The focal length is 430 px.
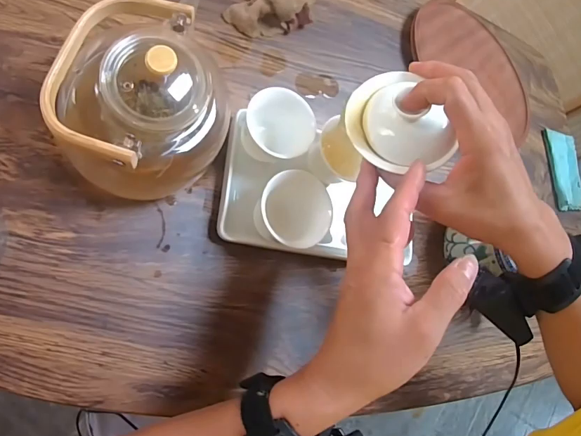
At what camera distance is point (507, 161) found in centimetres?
27.2

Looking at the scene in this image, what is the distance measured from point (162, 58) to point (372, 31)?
36.3 cm

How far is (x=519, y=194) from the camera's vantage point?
0.276m

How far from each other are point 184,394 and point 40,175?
0.222 metres

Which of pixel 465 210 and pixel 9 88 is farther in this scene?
pixel 9 88

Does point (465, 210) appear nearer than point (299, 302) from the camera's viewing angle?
Yes

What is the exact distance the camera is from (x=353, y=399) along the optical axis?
0.244m

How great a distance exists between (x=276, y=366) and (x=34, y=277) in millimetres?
224

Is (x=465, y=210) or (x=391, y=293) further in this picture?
(x=465, y=210)

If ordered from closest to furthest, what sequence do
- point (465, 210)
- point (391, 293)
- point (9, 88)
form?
1. point (391, 293)
2. point (465, 210)
3. point (9, 88)

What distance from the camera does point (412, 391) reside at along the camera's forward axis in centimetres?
43.5

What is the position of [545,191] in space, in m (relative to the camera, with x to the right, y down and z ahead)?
(0.418, -0.028, 0.618)

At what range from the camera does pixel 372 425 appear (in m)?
1.245

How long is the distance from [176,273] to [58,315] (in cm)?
10.7

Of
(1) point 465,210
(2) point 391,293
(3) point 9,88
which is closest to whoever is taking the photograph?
(2) point 391,293

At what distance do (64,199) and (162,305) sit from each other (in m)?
0.120

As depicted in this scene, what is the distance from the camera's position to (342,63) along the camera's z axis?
19.08 inches

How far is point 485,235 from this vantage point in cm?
28.2

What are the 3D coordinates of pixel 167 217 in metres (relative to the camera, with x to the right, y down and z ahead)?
(-0.105, 0.001, 0.361)

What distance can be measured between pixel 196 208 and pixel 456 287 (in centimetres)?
22.7

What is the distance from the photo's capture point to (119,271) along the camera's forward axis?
33.5 cm

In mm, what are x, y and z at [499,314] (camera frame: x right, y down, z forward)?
(164, 80, 307)

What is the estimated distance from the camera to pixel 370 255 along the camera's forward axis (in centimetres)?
26.6
